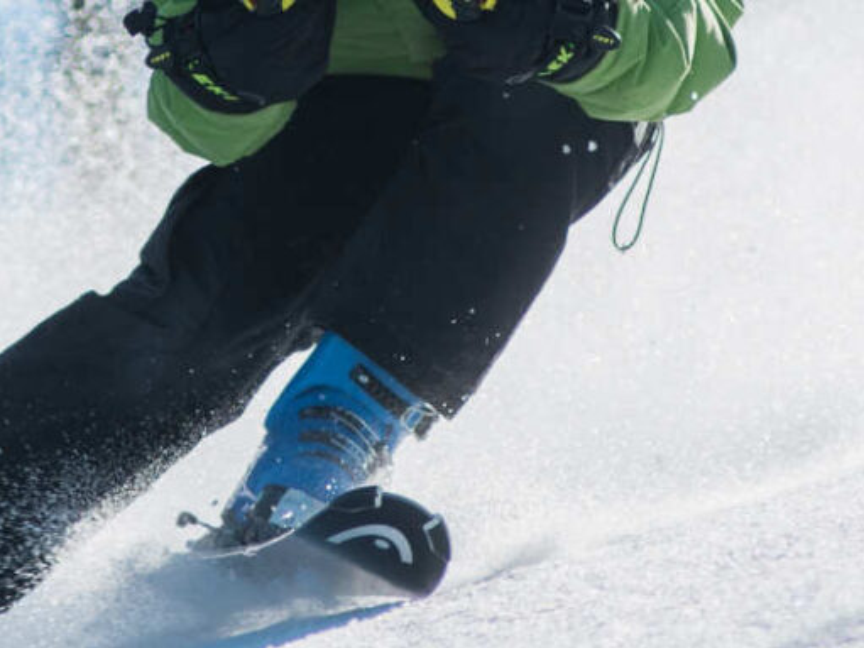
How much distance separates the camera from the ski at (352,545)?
Maybe 1.86 m.
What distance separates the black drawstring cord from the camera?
2.12 m.
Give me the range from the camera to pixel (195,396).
About 2.04 m from the camera.
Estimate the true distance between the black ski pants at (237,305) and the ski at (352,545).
That's roughly 0.29 m.
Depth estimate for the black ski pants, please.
About 2.03 m from the camera.
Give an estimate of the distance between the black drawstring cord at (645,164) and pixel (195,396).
They're about 0.49 m apart.
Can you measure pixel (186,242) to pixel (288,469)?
approx 0.24 m
